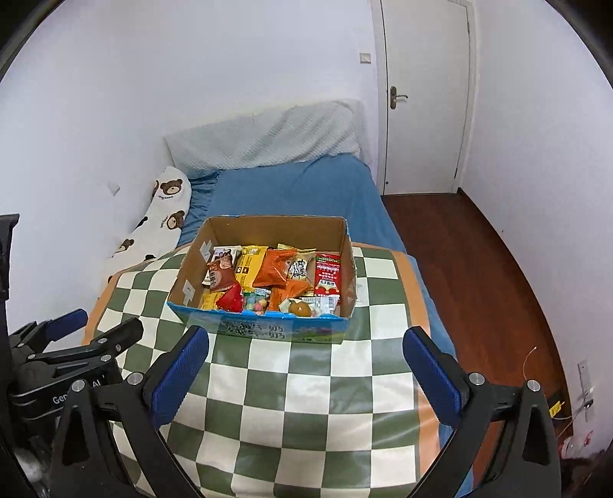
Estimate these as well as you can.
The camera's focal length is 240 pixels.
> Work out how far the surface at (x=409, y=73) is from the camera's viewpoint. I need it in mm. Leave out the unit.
1197
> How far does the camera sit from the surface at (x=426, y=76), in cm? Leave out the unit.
119.2
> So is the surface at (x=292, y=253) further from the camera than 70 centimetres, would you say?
No.
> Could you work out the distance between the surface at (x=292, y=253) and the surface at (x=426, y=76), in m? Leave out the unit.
1.801
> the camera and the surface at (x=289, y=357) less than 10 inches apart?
No.
